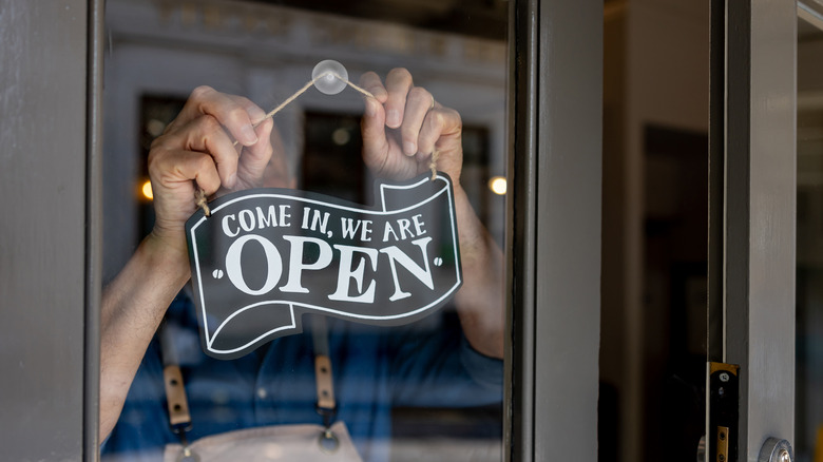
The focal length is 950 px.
Seen from the camera, the black sign at <321, 260> lies at a depth of 36.3 inches.
